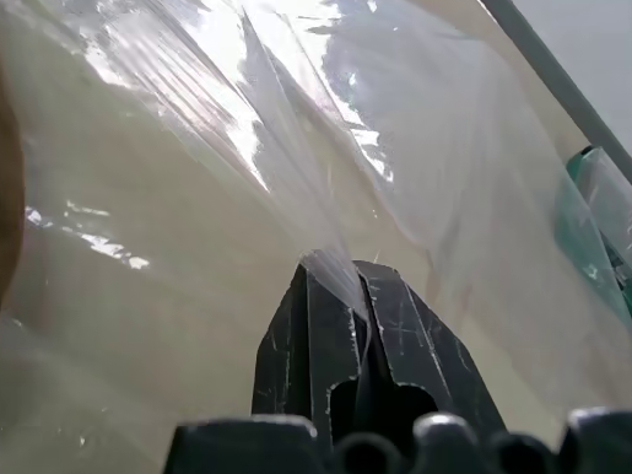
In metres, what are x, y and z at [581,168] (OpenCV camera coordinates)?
(0.213, -0.055, 0.392)

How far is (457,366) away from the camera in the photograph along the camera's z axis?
0.07 meters

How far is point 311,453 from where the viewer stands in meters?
0.06

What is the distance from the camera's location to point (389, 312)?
74 millimetres

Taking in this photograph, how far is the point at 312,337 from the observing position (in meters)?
0.07

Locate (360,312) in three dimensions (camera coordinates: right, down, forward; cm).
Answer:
(0.7, 1.2, 7.5)

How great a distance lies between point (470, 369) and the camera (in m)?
0.07

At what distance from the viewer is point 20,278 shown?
0.11 meters

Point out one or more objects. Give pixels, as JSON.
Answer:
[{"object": "film", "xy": [292, 102]}]

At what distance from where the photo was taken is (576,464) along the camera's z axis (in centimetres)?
5.3

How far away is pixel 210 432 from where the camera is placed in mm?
58
